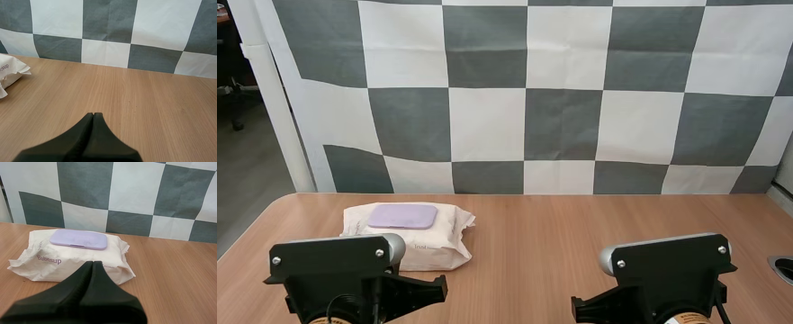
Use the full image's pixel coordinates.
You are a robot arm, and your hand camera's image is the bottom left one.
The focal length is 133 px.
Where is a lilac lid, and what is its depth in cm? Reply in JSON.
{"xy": [78, 238], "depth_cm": 25.7}
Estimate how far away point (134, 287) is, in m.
0.273
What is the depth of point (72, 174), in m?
0.370
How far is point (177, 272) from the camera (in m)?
0.329
